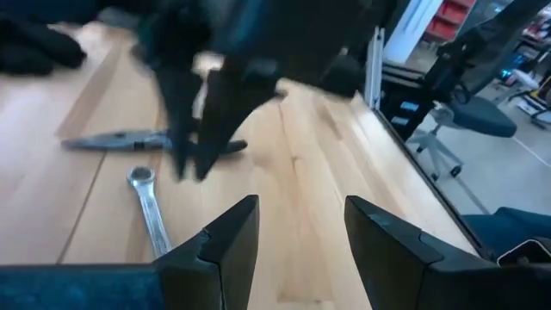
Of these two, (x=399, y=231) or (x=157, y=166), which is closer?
(x=399, y=231)

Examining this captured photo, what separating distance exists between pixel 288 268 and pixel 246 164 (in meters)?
0.112

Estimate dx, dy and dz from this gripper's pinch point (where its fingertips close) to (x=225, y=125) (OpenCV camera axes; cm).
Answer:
(-4.1, -3.8, 5.5)

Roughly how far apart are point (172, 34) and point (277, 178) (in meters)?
0.178

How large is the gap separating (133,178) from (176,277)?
0.213 metres

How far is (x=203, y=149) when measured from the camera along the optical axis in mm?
174

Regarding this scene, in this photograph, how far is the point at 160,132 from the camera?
0.858ft

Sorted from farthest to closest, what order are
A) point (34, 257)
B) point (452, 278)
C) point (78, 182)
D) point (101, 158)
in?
point (101, 158), point (78, 182), point (34, 257), point (452, 278)

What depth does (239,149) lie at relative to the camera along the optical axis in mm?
288

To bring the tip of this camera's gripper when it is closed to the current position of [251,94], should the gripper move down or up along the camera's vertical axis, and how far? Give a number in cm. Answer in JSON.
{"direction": "up", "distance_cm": 5.4}

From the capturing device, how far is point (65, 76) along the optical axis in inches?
11.60

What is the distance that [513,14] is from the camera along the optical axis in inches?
21.31

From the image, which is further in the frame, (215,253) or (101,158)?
(101,158)

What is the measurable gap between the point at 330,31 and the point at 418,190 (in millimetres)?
302

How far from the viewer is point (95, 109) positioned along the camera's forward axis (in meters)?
0.271

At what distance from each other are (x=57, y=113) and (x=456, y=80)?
0.725 meters

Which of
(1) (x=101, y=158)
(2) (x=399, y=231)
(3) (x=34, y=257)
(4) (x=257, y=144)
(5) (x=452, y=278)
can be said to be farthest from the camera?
(4) (x=257, y=144)

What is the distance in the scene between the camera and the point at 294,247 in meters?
0.225

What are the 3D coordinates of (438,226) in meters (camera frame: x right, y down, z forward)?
(0.176, 0.075, 0.304)

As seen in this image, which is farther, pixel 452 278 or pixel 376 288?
pixel 376 288

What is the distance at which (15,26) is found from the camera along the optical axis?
11.12 inches

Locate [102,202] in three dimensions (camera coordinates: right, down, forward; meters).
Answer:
(-0.128, 0.033, 0.202)

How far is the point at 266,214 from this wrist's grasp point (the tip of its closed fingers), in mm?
137

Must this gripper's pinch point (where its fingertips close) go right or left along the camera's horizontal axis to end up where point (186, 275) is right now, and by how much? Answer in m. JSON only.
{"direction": "left", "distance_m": 0.024}

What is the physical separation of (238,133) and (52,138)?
167 mm

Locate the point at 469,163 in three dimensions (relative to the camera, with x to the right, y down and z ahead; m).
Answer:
(1.560, 0.043, 2.249)

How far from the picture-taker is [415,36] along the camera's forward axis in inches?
146.61
